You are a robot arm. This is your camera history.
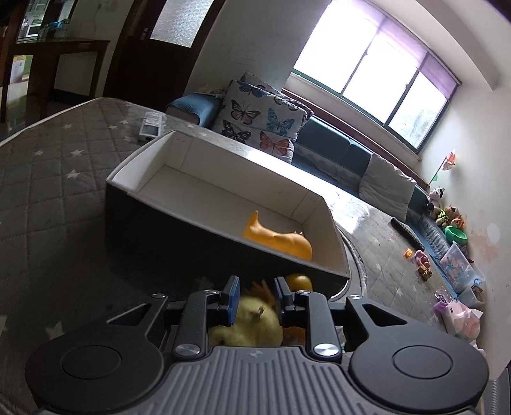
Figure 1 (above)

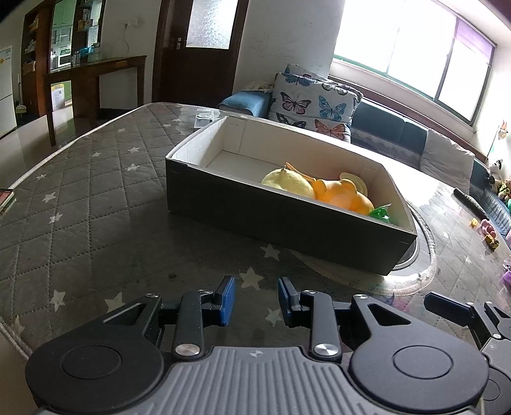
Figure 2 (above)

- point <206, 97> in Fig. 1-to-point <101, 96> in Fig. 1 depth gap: 13.3 inches
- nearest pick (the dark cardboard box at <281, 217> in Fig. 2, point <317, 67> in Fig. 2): The dark cardboard box at <281, 217> in Fig. 2
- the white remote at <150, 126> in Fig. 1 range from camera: 17.3 inches
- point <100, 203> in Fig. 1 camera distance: 10.0 inches
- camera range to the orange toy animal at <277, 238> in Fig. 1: 10.8 inches
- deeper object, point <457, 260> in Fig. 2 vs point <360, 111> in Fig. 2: Point <360, 111> in Fig. 2
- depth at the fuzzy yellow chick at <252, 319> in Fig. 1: 6.9 inches
